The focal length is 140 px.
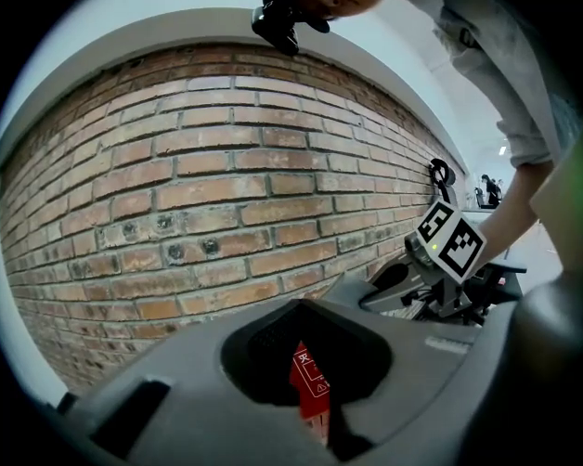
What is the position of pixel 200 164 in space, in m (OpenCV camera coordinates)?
(-0.187, -0.141, 0.245)

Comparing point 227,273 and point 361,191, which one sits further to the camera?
point 361,191

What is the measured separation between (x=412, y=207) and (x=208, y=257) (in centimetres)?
81.6

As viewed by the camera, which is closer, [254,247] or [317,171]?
[254,247]

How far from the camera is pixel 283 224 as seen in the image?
0.321 metres

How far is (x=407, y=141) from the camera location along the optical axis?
510mm

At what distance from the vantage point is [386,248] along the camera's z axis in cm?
47.2

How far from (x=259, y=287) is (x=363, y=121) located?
634 millimetres

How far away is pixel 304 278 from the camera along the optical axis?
0.352m

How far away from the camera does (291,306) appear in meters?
0.097

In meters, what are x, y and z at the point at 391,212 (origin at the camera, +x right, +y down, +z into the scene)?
(0.384, -0.081, 0.468)

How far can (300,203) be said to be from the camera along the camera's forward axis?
1.086 ft

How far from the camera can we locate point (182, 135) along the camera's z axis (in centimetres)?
22.1

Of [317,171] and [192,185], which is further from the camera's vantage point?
[317,171]

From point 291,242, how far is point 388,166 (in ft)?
1.591

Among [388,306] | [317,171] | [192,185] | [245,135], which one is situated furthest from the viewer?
[317,171]

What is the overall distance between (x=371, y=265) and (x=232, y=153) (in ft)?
1.746

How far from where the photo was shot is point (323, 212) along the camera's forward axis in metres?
0.355

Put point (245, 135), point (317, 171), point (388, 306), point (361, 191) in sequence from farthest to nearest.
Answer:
point (361, 191) > point (317, 171) > point (245, 135) > point (388, 306)

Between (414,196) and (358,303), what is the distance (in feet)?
2.202

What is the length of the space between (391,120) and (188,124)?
0.780m

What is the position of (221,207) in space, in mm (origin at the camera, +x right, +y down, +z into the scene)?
(-144, -53, 270)

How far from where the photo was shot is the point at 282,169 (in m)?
0.309
